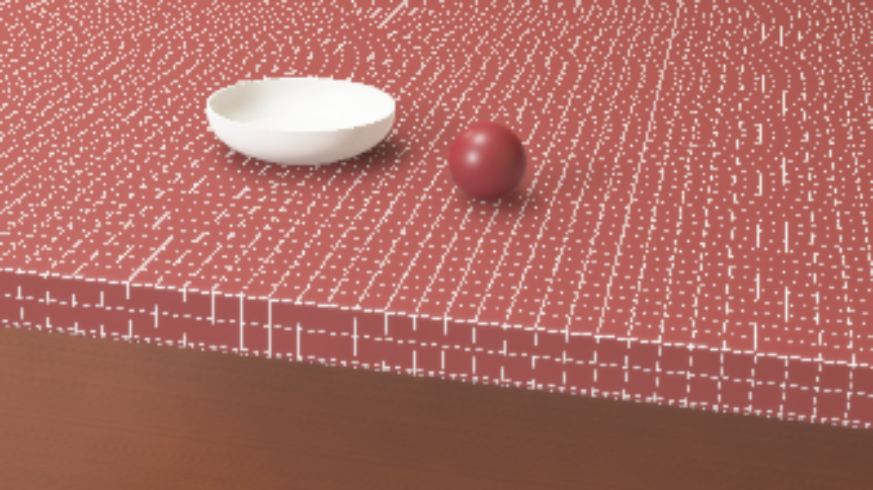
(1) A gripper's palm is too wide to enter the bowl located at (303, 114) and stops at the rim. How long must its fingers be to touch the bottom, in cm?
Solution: 1.9
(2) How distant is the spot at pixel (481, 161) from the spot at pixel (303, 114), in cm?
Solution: 16.6
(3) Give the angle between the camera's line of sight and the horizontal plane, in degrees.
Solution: 22
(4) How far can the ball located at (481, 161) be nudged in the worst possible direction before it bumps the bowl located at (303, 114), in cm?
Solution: 5.3
